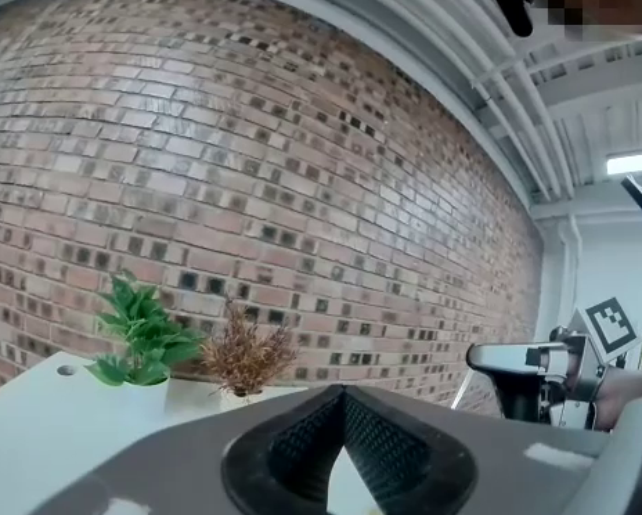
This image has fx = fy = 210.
Q: From this vantage point, how far off is point (501, 215)? Answer in cm. No need to be exact.
A: 130 centimetres
Q: From this vantage point, how far off is point (389, 172)? Answer in cm. No need to be exact.
A: 83 centimetres
Q: From this vantage point, how far off is point (241, 220)? Answer in cm. No need to be exact.
A: 59 centimetres
Q: From this vantage point, how far off is point (161, 175)? Answer in cm. No need to be exact.
A: 51 centimetres
Q: From this vantage point, how far off is point (208, 154)? Answer in cm. No need to be exact.
A: 56 centimetres
